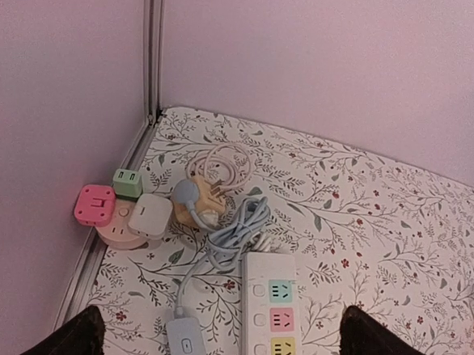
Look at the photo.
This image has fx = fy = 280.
Q1. After exchanging the two side halves of this picture, would the right half contain the pink socket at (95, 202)?
A1. yes

Q2. Rotating the image by a half turn, which half holds the pink socket, right or left?
A2. right

